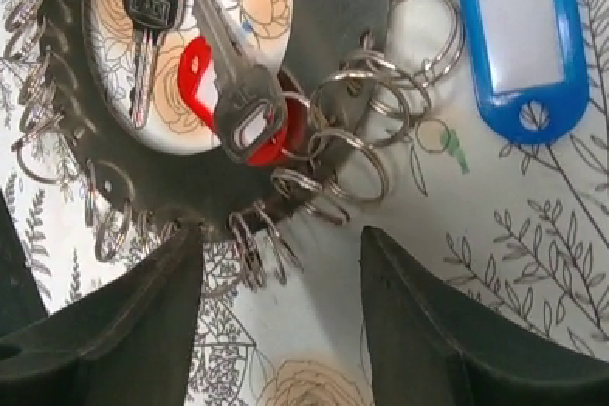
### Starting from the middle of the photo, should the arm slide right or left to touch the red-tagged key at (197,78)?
left

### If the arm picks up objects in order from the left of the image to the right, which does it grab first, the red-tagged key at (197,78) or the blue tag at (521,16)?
the red-tagged key

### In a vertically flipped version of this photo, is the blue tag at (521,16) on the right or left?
right

